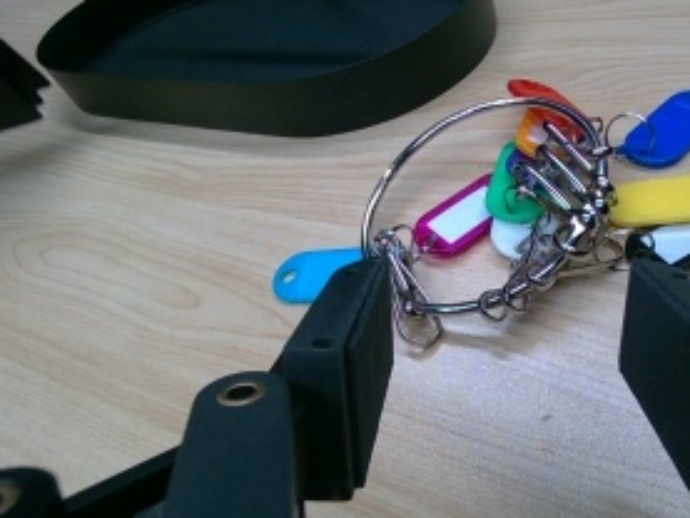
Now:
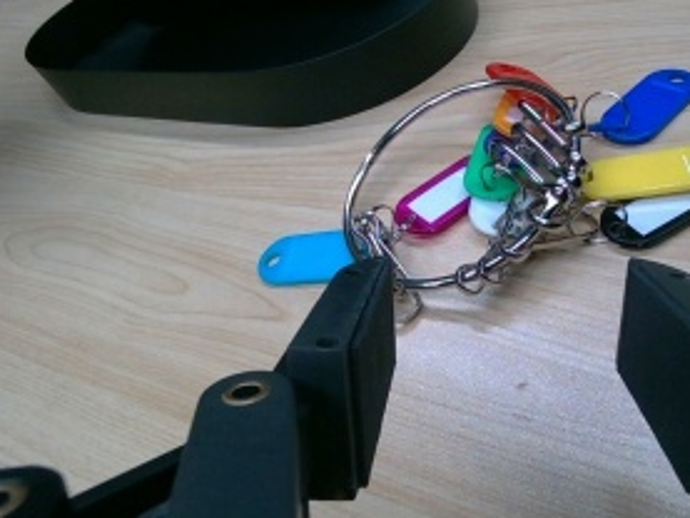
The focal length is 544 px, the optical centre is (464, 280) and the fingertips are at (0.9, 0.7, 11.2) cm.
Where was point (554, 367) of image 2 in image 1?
[579, 399]
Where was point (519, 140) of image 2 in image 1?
[544, 163]
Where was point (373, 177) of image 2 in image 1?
[391, 193]
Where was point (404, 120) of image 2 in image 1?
[425, 136]
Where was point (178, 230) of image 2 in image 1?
[190, 241]
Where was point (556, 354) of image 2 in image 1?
[581, 386]
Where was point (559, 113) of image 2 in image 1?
[584, 134]
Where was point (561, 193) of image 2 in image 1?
[589, 220]
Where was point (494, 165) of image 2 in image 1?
[518, 188]
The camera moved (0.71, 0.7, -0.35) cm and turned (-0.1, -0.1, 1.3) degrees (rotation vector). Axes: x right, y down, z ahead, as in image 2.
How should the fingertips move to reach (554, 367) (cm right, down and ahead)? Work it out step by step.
Same point in image 1: (579, 399)
Lens distortion: small
Without the rotation = (579, 399) rotated by (0.1, 0.1, -1.3) degrees = (583, 395)
Parallax in x = 583 - 554 = 29 px
Pixels from centre = 583 - 464 = 119 px
Depth = (focal length * move right - pixels from centre * move ahead) / parallax = (544 * 0.71 - 119 * (-0.35)) / 29 = (386.24 - (-41.65)) / 29 = 427.89 / 29 = 14.8 cm
Right of the camera = (x - centre x) * depth / focal length = (554 - 464) * 14.8 / 544 = 2.4 cm
Down from the camera = (y - centre y) * depth / focal length = (367 - 280) * 14.8 / 544 = 2.4 cm
Offset = (right, down, depth) - fingertips = (2.4, 2.4, 14.8) - (0.9, 0.7, 11.2) = (1.5, 1.7, 3.6) cm
Would the fingertips close on that exact spot? no
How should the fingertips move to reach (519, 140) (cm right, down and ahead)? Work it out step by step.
Same point in image 1: (544, 163)
Lens distortion: small
Without the rotation = (544, 163) rotated by (0.1, 0.1, -1.3) degrees = (542, 160)
Parallax in x = 542 - 519 = 23 px
Pixels from centre = 542 - 464 = 78 px
Depth = (focal length * move right - pixels from centre * move ahead) / parallax = (544 * 0.71 - 78 * (-0.35)) / 23 = (386.24 - (-27.3)) / 23 = 413.54 / 23 = 18.0 cm
Right of the camera = (x - centre x) * depth / focal length = (519 - 464) * 18.0 / 544 = 1.8 cm
Down from the camera = (y - centre y) * depth / focal length = (140 - 280) * 18.0 / 544 = -4.6 cm
Offset = (right, down, depth) - fingertips = (1.8, -4.6, 18.0) - (0.9, 0.7, 11.2) = (0.9, -5.3, 6.8) cm
Would the fingertips close on that exact spot? no
